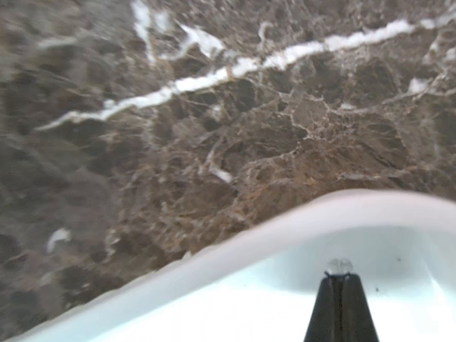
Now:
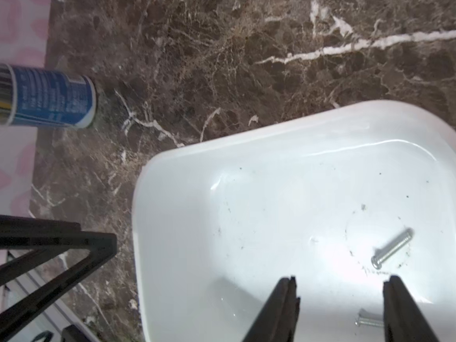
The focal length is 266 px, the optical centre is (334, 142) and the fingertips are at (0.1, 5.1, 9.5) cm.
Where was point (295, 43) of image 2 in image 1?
[116, 81]
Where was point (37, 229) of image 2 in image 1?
out of view
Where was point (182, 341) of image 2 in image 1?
out of view
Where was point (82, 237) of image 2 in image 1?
out of view
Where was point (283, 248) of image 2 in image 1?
out of view
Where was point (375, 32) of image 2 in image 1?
[264, 43]
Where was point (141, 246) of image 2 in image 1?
out of view
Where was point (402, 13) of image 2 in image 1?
[300, 9]
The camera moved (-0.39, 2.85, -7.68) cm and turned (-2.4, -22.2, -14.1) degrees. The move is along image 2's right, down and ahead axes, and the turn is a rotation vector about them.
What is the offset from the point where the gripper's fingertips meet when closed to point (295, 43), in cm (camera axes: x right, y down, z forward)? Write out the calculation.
Match in image 1: (116, 81)
Lens distortion: small
With the camera's turn undone = (116, 81) rotated by (2.4, 22.2, 14.1) degrees = (267, 50)
Shift in x = 267 - 295 = -28 px
Pixels from centre = 267 - 334 = -67 px
Depth = (focal length * move right - pixels from centre * move ahead) / shift = (266 * (-0.39) - (-67) * (-7.68)) / (-28) = (-103.74 - 514.56) / (-28) = -618.3 / (-28) = 22.1 cm
Right of the camera ≈ -3.3 cm
Down from the camera ≈ -7.7 cm
From the fingertips = (right, down, depth) - fingertips = (-3.3, -7.7, 22.1) - (0.1, 5.1, 9.5) = (-3.4, -12.8, 12.6) cm
Between the fingers? no
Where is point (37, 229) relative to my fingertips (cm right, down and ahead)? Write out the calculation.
Match in image 1: out of view, so can't triangulate
Estimated depth ≈ 15.4 cm
Right of the camera ≈ -17.3 cm
Down from the camera ≈ 4.7 cm
From the fingertips = (right, down, depth) - fingertips = (-17.3, 4.7, 15.4) - (0.1, 5.1, 9.5) = (-17.4, -0.4, 5.9) cm
Between the fingers? no
